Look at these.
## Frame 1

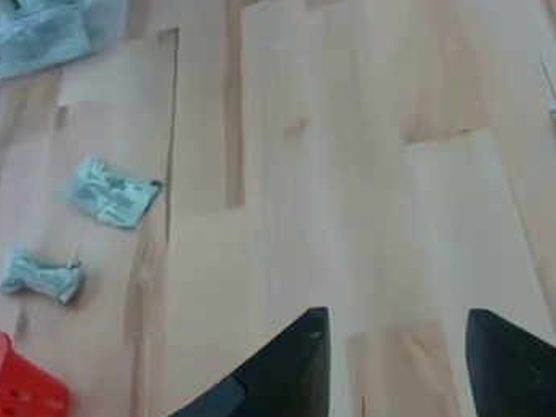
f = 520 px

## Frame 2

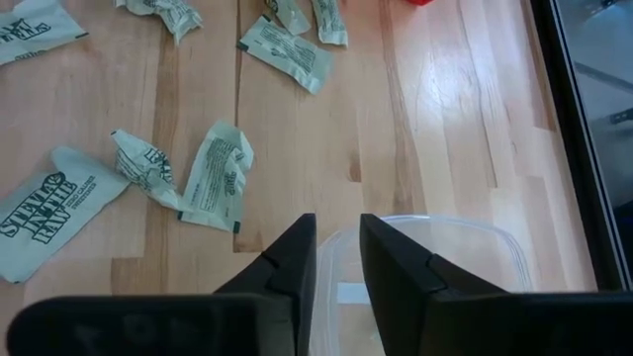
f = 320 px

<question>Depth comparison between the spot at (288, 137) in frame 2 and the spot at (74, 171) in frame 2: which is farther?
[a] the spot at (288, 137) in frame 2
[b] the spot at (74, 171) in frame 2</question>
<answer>a</answer>
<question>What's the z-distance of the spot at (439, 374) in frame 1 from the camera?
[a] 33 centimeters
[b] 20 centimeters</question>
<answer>b</answer>
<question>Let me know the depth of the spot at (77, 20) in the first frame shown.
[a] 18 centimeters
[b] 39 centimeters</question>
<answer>b</answer>
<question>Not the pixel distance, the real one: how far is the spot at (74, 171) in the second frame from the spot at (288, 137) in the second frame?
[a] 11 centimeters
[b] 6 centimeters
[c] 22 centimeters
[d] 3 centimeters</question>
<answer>a</answer>
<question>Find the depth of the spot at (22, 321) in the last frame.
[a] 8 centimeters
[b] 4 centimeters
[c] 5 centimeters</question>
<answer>b</answer>
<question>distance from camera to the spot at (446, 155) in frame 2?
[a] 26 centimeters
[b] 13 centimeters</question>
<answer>a</answer>
